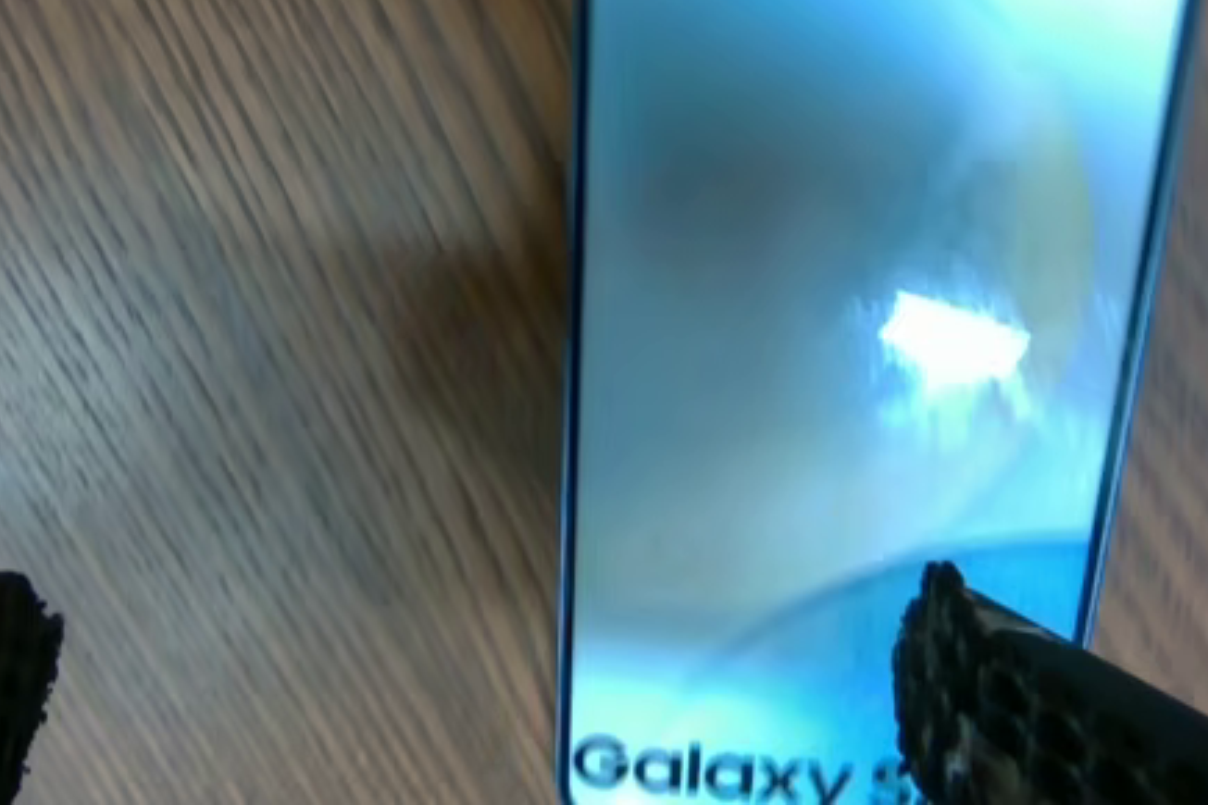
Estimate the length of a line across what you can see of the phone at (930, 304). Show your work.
Actual size ≈ 7.6 cm
Endpoints: (573, 295), (1148, 310)
Size in the image = √((1148 − 573)² + (310 − 295)²) = 575 px
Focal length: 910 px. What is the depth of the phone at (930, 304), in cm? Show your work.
Depth = focal length × actual size / size in the image = 910 × 7.6 / 575 = 12.0 cm
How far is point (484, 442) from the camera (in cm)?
14.1
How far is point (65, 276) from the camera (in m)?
0.14
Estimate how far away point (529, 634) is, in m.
0.15
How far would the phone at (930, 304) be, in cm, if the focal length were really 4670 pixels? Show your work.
Depth = focal length × actual size / size in the image = 4670 × 7.6 / 575 = 61.7 cm
